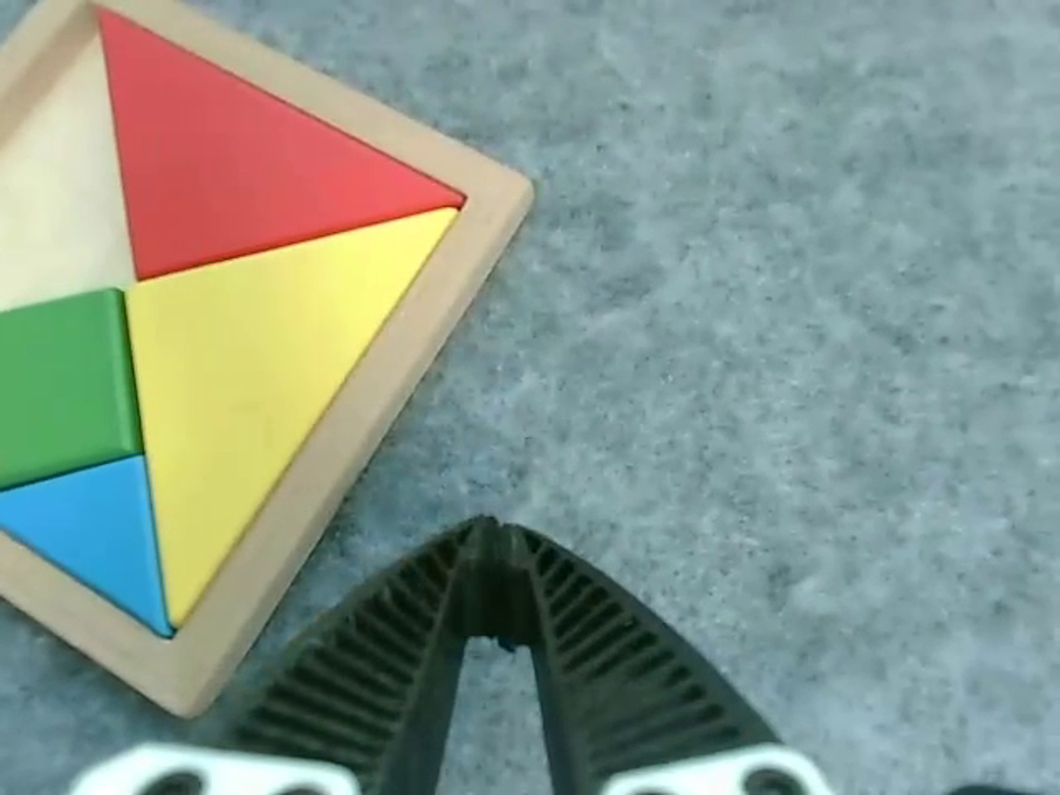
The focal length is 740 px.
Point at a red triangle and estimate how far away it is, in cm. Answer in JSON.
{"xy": [229, 173], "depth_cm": 15.6}
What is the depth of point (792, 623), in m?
0.14
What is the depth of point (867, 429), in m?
0.15
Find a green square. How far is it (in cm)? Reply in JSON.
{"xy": [68, 393], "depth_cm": 14.4}
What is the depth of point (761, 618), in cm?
14.0
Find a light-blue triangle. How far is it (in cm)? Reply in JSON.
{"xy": [86, 520], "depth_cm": 13.8}
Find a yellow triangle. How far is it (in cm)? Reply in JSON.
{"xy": [249, 343], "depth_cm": 14.6}
